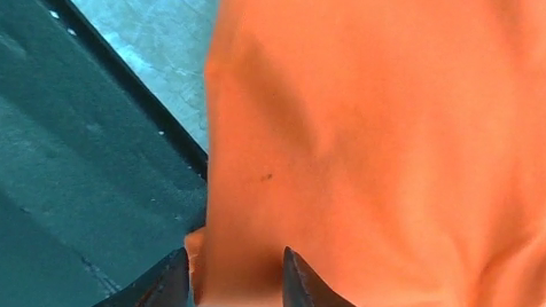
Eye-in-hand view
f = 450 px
<question>Estimate how far the rail located at <46, 163> sits to the left or right of the gripper tips.</question>
<answer>6.6 cm left</answer>
<question>What is the projected distance from the fingertips to the rail located at <46, 163> along the approach direction?</question>
<answer>3.0 cm</answer>
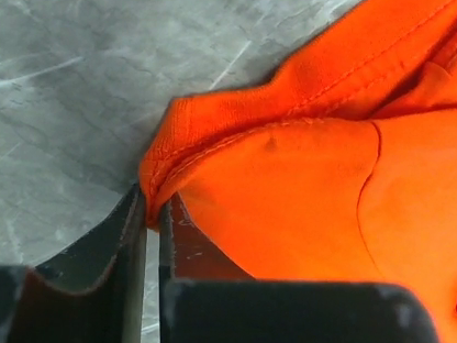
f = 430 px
<question>Estimate how far the orange cloth located at <318, 186> sits to the left or right of the gripper tips.</question>
<answer>5.8 cm right</answer>
<question>What is the projected distance from the fingertips to the orange cloth located at <318, 186> along the approach direction?</question>
<answer>0.7 cm</answer>
